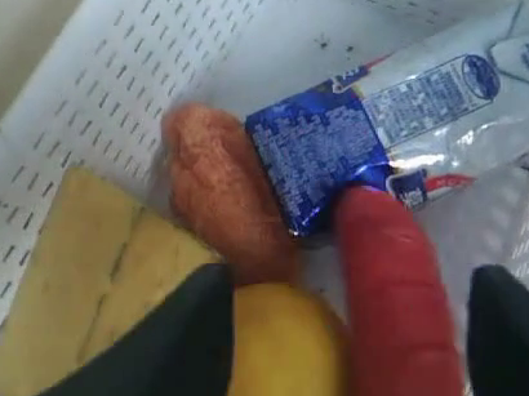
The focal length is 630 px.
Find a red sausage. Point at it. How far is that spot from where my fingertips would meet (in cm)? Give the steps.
Where the fingertips would meet: at (356, 313), depth ≈ 12.0 cm
Red sausage: at (418, 352), depth ≈ 14.5 cm
Ahead = object depth - fingertip depth = 14.5 - 12.0 = 2.5 cm
Right of the fingertips ≈ 1.4 cm
Down from the fingertips ≈ 1.6 cm
Total distance = √(ahead² + right² + down²) = √(2.5² + 1.4² + 1.6²) = 3.3 cm
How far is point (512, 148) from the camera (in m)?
0.199
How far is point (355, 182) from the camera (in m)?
0.190
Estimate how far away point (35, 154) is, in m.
0.167
